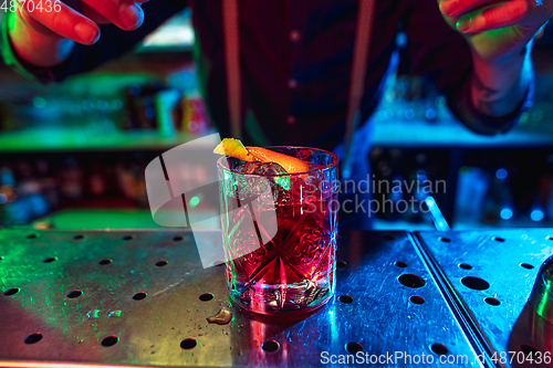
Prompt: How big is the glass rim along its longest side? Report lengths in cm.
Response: 8.5 centimetres

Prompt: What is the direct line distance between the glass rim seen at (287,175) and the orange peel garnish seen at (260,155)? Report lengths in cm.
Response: 4.4 centimetres

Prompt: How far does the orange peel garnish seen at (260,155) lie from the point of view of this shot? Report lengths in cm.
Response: 33.6 centimetres

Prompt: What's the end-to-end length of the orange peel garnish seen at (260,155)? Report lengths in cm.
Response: 6.7 centimetres

